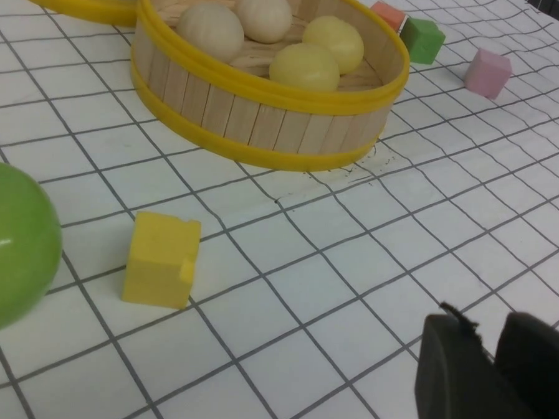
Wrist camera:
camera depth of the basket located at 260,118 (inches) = 15.0
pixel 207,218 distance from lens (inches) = 13.7
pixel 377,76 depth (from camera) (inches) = 19.5
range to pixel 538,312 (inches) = 14.6
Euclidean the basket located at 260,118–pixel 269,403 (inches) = 7.5
